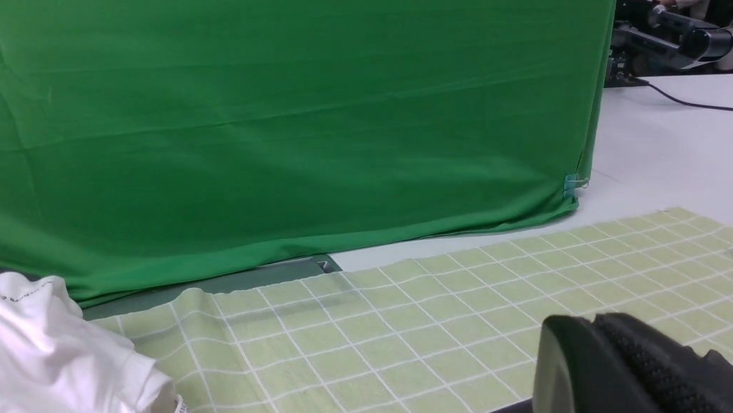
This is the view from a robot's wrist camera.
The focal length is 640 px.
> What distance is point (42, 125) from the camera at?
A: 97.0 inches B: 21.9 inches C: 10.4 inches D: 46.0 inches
B
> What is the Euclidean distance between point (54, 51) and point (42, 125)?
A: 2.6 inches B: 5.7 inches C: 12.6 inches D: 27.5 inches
A
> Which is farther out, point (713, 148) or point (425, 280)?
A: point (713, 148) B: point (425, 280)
A
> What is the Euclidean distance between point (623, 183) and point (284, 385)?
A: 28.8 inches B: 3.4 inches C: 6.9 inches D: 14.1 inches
A
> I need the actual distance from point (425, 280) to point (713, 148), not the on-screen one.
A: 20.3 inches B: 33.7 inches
B
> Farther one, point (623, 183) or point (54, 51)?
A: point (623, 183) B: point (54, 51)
A
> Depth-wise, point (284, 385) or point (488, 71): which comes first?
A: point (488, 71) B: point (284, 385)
B
